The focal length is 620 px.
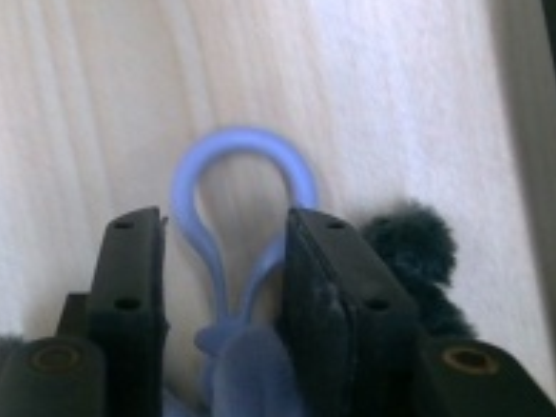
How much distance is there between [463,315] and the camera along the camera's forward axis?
12.5 cm

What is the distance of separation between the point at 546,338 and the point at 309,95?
0.06 meters

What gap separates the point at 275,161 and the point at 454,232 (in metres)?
0.04

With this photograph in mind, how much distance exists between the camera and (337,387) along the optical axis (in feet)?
0.25

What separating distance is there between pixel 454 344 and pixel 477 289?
5.4 cm

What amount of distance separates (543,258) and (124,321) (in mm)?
86

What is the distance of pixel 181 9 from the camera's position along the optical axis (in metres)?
0.12

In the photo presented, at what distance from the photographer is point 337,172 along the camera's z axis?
0.12 m

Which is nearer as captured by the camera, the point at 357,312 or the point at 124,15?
the point at 357,312

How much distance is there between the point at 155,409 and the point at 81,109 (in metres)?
0.07

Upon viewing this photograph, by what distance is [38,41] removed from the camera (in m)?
0.12

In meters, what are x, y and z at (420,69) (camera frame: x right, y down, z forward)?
(0.026, -0.026, 0.122)

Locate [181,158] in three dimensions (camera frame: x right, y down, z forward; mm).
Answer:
(-20, -10, 123)

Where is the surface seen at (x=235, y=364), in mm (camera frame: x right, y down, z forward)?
(-7, 25, 102)

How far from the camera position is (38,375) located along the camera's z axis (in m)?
0.07

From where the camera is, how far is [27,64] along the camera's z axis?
0.12m

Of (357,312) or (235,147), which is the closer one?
(357,312)

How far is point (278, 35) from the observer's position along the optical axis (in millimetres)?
121

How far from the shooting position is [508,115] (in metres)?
0.12

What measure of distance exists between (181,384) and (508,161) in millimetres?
74

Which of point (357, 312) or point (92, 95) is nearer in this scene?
point (357, 312)
